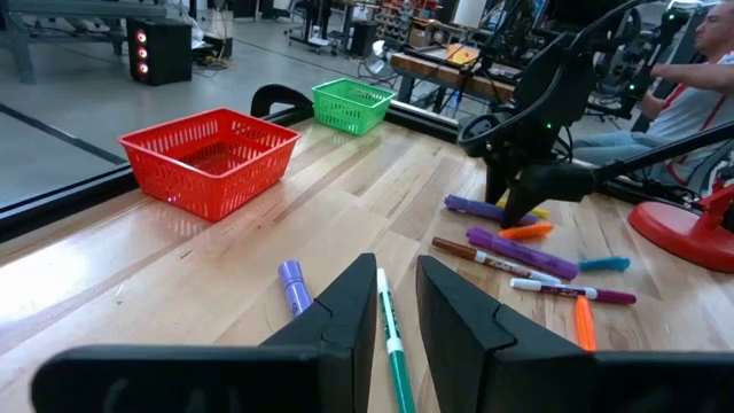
Query: From the camera's view, compared with the red basket near (208, 158), is the purple marker near (513, 250) right or left?
Result: Right
Query: Camera directions only: what left/right, up/down and forward/back move takes the purple marker near (513, 250) to the green marker near (401, 380)?
Result: 14.0 centimeters to the left, 6.4 centimeters down, 17.8 centimeters back
Query: Toward the yellow marker near (546, 213): must the red basket near (208, 158) shift left or right in the frame?
Result: Right
Query: Which direction, right or left, would a robot push the green basket near (350, 102) to get it to the red basket near (208, 158)?
Result: Left
Query: Within the camera frame, is the yellow marker near (546, 213) situated up or down from the green marker near (401, 380)?
Result: Up
Query: Does the red basket near (208, 158) have a width smaller than 12 centimeters? Write 1 for yes and 0 for no.
Result: 0
Query: With respect to the camera, is the yellow marker near (546, 213) moved farther or closer when it's brought to the green marker near (401, 380)?
Result: Closer
Query: To reach the green basket near (350, 102), which is stationary, would the green marker near (401, 380) move closer to the camera or farther from the camera?
Result: Farther
